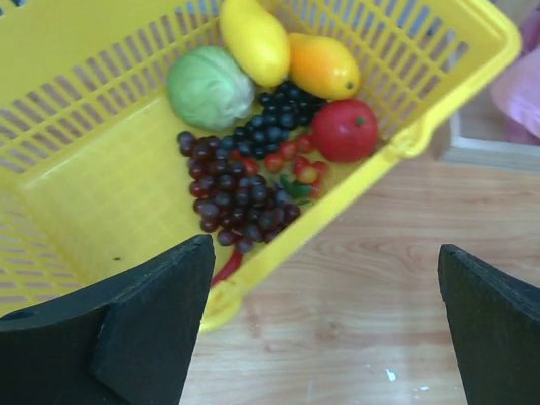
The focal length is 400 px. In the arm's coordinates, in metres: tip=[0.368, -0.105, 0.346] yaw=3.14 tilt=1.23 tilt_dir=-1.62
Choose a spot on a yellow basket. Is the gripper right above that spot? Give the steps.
Yellow basket: at (95, 26)
Where the gripper would land: (289, 312)
Error right in the image ≈ -0.206 m
Error up in the image ≈ 0.246 m
Image right, in the arm's axes = (cos(yaw), sin(yaw)) = (cos(3.14), sin(3.14)) = (-1.000, 0.002)
Image up, in the arm's axes = (-sin(yaw), cos(yaw)) = (-0.002, -1.000)
Move = error right × image right + error up × image up = -0.206 × (-1.000, 0.002) + 0.246 × (-0.002, -1.000) = (0.206, -0.246) m
Target = tip + move = (0.368, -0.105) + (0.206, -0.246) = (0.574, -0.351) m
Distance to move = √(0.206² + (-0.246)²) = 0.321 m
Lined up (within 0.02 m)? 0.321 ≥ 0.02, so no
